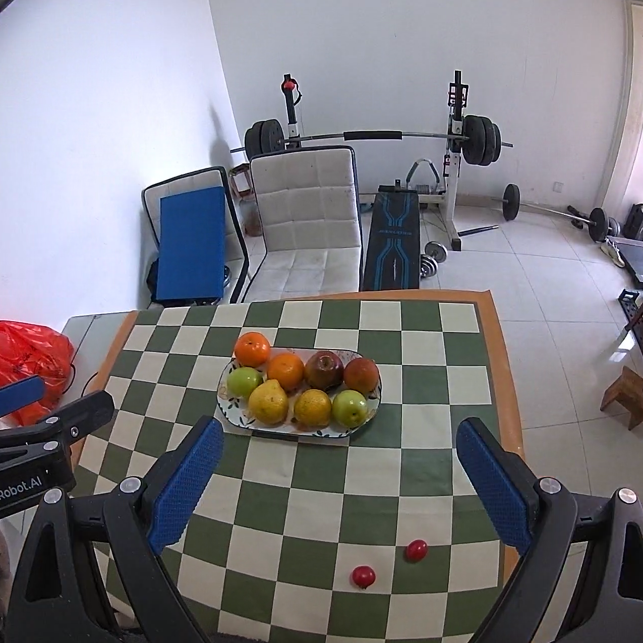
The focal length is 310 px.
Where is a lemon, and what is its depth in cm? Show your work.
Pixel: (269, 399)
Opposite edges: (257, 387), (280, 422)
Span in pixels = sqrt((280 - 257)^2 + (422 - 387)^2) = 42 px
True span: about 6.3 cm
Depth = focal length * true span / span in pixels = 310 * 6.3 / 42 = 46.5 cm
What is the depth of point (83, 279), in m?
0.801
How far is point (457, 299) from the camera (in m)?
0.616
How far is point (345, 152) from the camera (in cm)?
96.3
